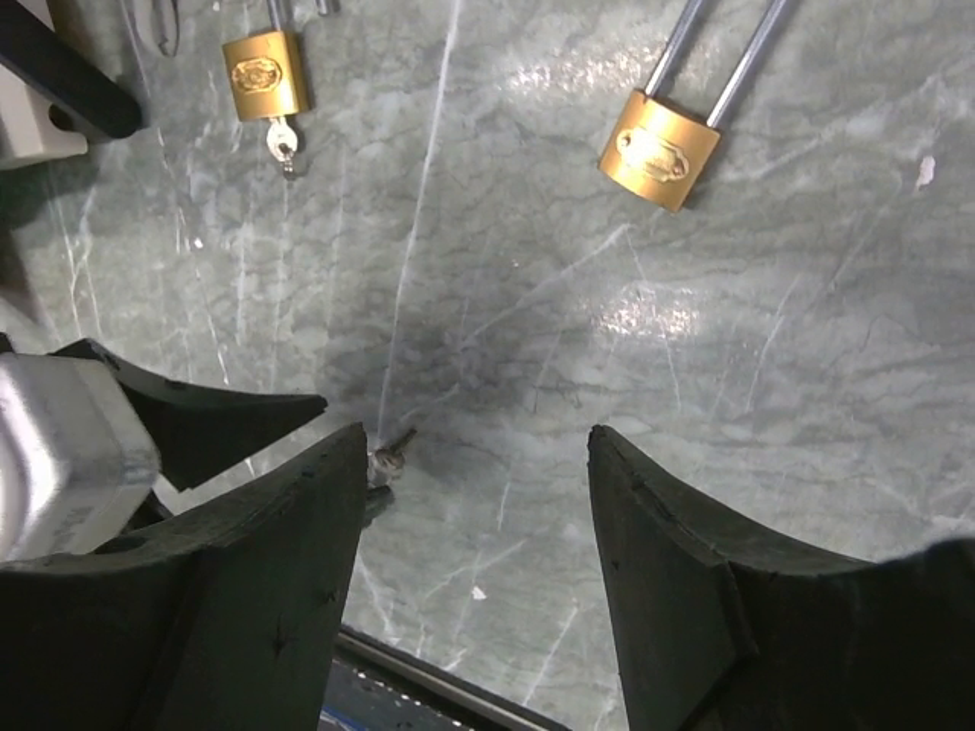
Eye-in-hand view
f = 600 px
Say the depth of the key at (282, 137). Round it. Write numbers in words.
twenty-six centimetres
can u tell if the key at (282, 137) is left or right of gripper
left
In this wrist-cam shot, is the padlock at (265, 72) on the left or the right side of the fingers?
left
